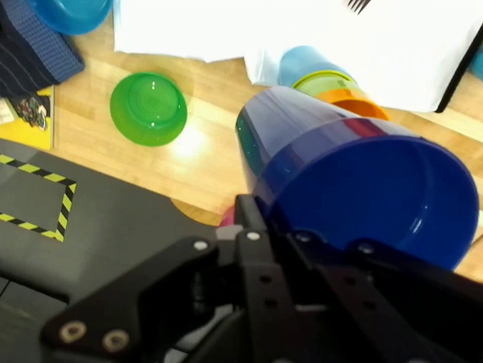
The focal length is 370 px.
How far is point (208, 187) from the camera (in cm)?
68.0
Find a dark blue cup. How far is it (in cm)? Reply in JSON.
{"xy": [374, 197], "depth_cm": 19.5}
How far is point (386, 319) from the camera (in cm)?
8.1
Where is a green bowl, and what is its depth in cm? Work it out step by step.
Position in the image: (149, 109)
Opposite edges: (109, 109), (187, 109)
Span in the image = 187 - 109 = 78 px
Physical span ~ 11.9 cm
Distance from the camera = focal length * physical span / span in the image = 370 * 11.9 / 78 = 56.4 cm
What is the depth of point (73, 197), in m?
2.037
